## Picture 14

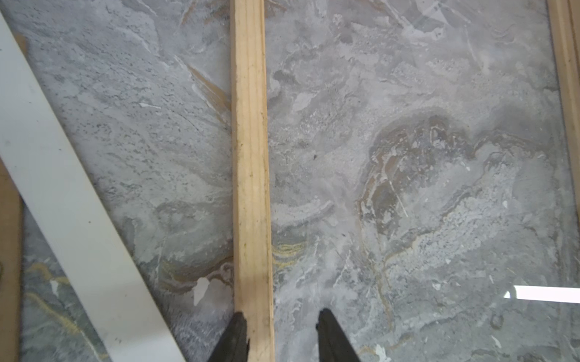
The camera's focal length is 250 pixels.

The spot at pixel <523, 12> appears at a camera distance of 246 mm.
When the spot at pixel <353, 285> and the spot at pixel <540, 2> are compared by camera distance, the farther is the spot at pixel <540, 2>.
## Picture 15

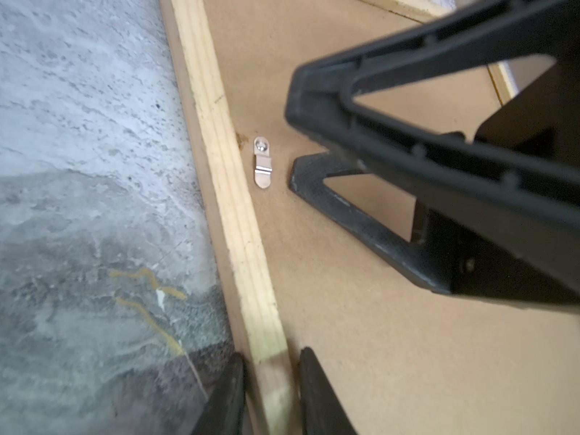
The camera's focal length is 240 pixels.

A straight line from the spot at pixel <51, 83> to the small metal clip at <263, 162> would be 86 mm long.
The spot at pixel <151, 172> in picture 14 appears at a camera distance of 125 mm.
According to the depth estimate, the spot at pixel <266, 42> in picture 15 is 133 mm from the camera.
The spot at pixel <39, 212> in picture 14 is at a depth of 107 mm.
